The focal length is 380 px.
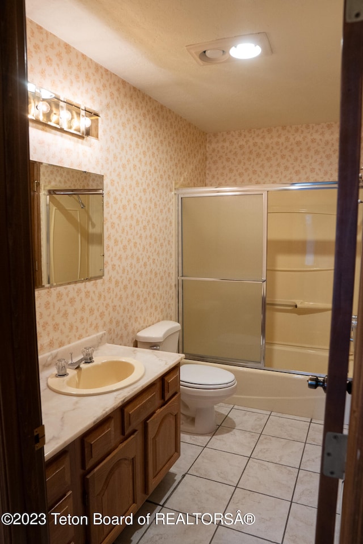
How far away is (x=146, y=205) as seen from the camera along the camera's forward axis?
303cm

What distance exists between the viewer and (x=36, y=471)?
3.61ft

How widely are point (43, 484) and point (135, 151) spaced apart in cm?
229

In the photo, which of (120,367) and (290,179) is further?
(290,179)

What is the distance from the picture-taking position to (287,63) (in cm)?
235

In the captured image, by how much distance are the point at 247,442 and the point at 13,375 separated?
2195 mm

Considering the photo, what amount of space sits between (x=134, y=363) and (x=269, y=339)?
7.93ft

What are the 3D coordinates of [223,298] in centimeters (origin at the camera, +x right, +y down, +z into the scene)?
(39, 25, 352)

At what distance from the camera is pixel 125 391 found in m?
1.76

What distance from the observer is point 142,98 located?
2.88 meters

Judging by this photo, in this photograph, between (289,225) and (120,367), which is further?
(289,225)

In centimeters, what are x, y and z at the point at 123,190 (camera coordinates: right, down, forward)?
(-41, -58, 270)

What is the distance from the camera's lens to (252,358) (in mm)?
3432

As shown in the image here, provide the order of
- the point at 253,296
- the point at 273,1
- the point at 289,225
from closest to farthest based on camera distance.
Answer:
the point at 273,1 → the point at 253,296 → the point at 289,225

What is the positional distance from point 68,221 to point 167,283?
1421 millimetres

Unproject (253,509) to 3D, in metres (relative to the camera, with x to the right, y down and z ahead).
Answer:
(0.40, 1.30, 2.09)

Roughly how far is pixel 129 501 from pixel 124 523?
0.09 metres

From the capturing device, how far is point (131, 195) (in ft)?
9.20

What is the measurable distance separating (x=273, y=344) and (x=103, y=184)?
8.56 ft

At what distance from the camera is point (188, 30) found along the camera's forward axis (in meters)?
1.97

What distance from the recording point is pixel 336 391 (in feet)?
2.45

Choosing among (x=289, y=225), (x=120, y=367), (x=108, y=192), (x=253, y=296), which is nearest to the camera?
(x=120, y=367)

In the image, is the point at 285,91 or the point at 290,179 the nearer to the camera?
the point at 285,91
